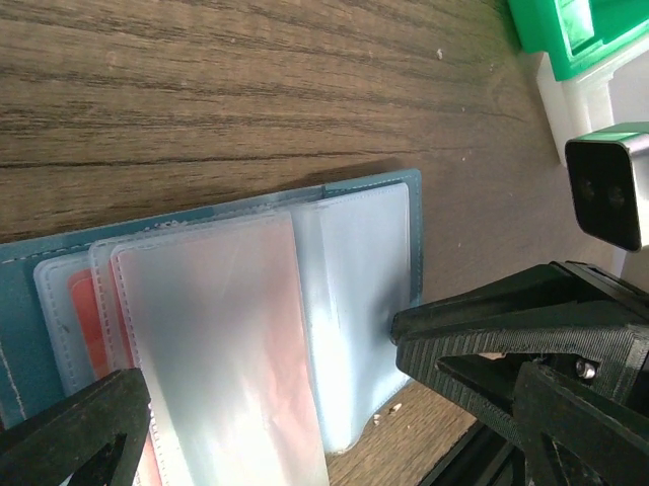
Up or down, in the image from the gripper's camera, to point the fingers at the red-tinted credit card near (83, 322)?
Up
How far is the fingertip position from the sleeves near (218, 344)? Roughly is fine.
Roughly 4 cm
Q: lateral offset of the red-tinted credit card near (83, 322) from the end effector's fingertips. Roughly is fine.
6 cm to the left
